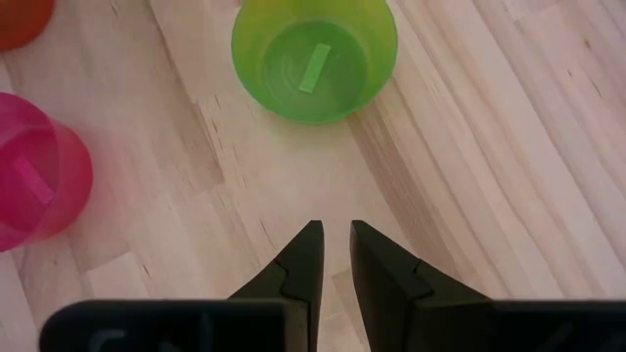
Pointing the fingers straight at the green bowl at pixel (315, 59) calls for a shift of 0.3 in left and 2.2 in up.
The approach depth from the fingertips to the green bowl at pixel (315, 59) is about 7.8 in.
